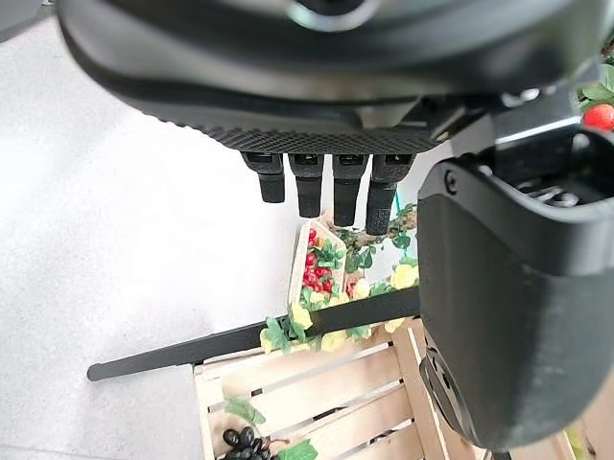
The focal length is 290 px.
* **depth to the point at (562,425) (cm):** 6.9
* **the point at (150,253) depth (from camera) (cm):** 76.6
* **measured depth of the point at (600,202) (cm):** 5.1
* **sensor-to-point at (81,200) distance (cm):** 67.1
* **the point at (71,340) camera range (cm):** 57.0
* **depth of the point at (307,104) (cm):** 5.7
